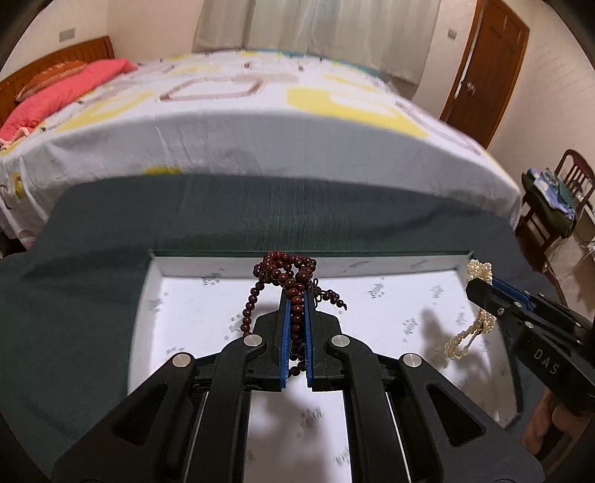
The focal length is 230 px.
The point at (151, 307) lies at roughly 14.6 centimeters from the camera.
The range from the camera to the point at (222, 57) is 84.9 centimeters.
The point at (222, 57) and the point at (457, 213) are 122.3 centimeters apart.
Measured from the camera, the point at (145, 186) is 27.1 centimeters away.
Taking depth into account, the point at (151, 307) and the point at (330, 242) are 18.7 centimeters apart.
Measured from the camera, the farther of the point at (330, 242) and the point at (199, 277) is the point at (330, 242).
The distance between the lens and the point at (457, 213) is 34.2 centimeters.
